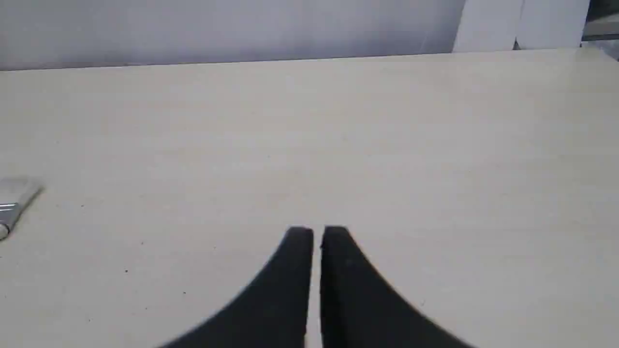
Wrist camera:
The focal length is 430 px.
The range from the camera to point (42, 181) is 43.2 cm.
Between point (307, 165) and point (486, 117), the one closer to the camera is point (307, 165).
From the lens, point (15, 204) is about 39.6 cm away.
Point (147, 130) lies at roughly 51.8 cm from the camera.
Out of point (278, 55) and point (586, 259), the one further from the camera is point (278, 55).
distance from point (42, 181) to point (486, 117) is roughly 50.4 cm
